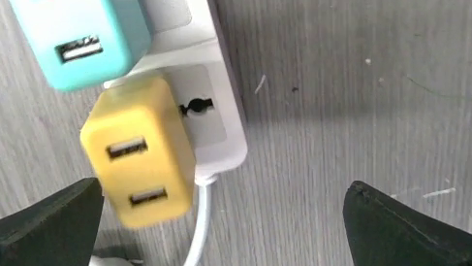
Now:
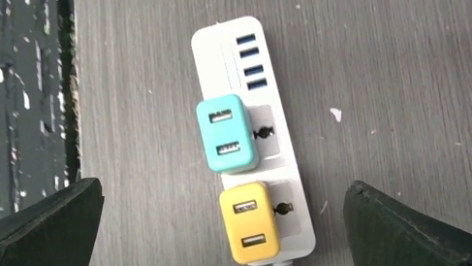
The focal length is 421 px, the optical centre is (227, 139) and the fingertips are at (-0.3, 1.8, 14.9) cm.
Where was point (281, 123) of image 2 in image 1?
out of view
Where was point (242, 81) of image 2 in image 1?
out of view
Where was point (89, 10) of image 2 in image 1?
out of view
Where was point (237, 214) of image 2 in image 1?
[116, 160]
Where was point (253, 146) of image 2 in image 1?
[130, 34]
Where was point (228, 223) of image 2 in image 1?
[103, 175]
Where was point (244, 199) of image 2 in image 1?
[124, 136]
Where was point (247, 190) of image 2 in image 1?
[127, 121]
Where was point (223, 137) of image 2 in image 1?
[65, 29]
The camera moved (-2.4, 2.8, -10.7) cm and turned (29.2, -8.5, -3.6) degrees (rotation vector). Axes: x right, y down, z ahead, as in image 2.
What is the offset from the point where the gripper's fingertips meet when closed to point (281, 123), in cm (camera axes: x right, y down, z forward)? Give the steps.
Match in image 1: out of view, so can't triangulate
Depth by eye: about 26.6 cm
Right of the camera = (x - centre x) * depth / focal length = (281 - 227) * 26.6 / 421 = 3.4 cm
Down from the camera = (y - centre y) * depth / focal length = (123 - 139) * 26.6 / 421 = -1.0 cm
Offset = (right, down, depth) - fingertips = (3.4, -1.0, 26.6) - (-0.3, 1.8, 14.9) = (3.7, -2.8, 11.7) cm
If I closed now, would that point be between the fingertips? no
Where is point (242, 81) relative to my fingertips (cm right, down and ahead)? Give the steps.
Match in image 1: out of view, so can't triangulate
Depth by eye: about 27.2 cm
Right of the camera = (x - centre x) * depth / focal length = (242 - 227) * 27.2 / 421 = 1.0 cm
Down from the camera = (y - centre y) * depth / focal length = (81 - 139) * 27.2 / 421 = -3.7 cm
Offset = (right, down, depth) - fingertips = (1.0, -3.7, 27.2) - (-0.3, 1.8, 14.9) = (1.3, -5.5, 12.3) cm
If I closed now, would that point be between the fingertips? no
